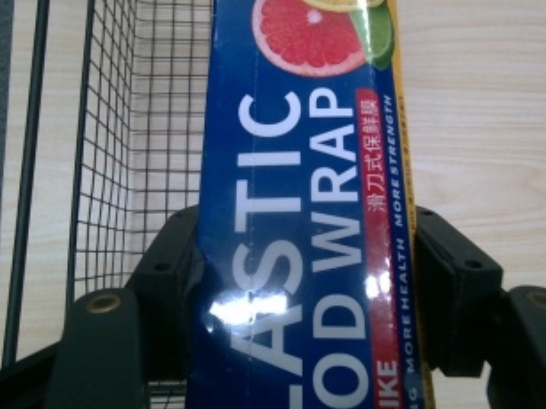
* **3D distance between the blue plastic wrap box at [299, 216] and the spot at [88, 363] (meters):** 0.045
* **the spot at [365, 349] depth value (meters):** 0.072
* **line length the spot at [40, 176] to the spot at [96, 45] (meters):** 0.095
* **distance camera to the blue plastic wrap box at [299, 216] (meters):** 0.079
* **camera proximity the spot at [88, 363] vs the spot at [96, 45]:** spot at [88, 363]
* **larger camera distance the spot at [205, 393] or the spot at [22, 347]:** spot at [22, 347]
